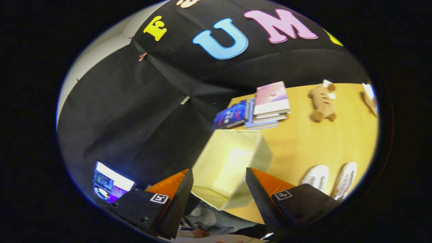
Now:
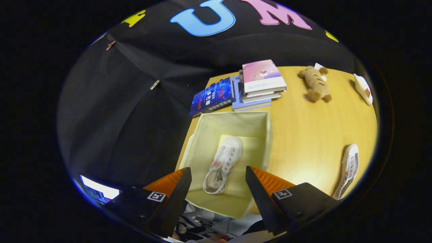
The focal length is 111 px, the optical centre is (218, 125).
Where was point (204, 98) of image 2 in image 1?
[224, 117]
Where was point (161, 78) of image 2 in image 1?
[191, 94]
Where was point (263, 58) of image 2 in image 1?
[276, 79]
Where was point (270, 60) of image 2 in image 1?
[281, 82]
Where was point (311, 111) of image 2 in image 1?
[314, 131]
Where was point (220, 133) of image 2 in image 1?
[230, 147]
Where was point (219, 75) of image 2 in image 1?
[239, 96]
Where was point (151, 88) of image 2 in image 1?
[182, 103]
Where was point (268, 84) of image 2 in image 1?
[273, 106]
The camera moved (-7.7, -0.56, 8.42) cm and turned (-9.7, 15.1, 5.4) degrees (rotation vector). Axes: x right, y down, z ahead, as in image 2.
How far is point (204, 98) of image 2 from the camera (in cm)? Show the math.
In image 1: (224, 117)
Lens distortion: too large to triangulate
Depth ~ 55.2 cm
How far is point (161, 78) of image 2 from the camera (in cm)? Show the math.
In image 1: (191, 94)
Lens distortion: too large to triangulate
Depth ~ 68.2 cm
